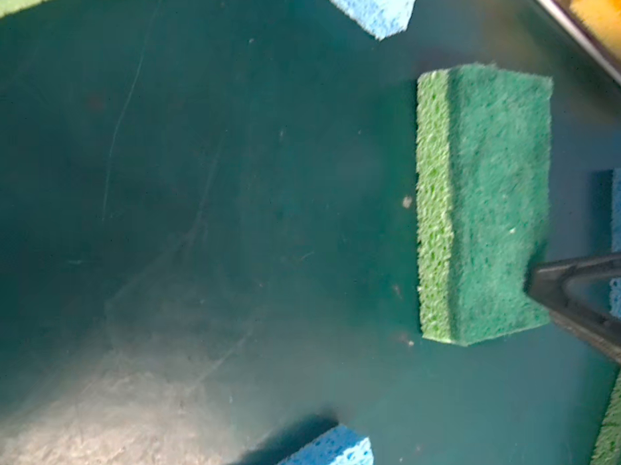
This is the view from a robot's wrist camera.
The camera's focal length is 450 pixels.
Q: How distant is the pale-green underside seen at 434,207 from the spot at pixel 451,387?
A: It's about 3.5 in.
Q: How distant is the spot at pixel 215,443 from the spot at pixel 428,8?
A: It's about 7.9 in.
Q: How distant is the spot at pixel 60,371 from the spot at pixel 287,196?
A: It's about 4.0 in.
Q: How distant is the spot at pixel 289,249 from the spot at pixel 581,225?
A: It's about 8.6 in.
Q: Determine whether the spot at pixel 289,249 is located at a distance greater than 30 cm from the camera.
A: no
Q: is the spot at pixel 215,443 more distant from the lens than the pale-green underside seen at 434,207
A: no
